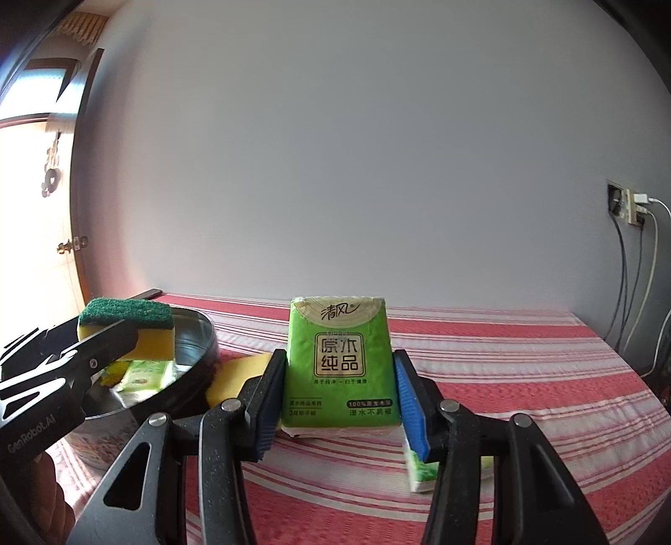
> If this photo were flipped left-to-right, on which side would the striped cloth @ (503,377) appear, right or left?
left
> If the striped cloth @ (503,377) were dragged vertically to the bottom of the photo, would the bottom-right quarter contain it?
yes
